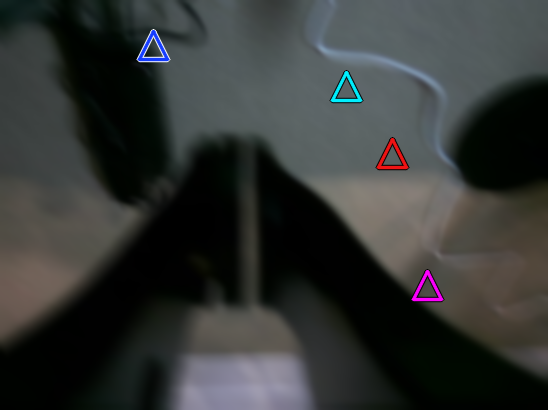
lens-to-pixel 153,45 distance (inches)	20.2
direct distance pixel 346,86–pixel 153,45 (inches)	10.6
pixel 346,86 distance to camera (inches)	22.9
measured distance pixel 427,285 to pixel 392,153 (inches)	14.1
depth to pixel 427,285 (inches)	34.7
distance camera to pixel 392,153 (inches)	26.2
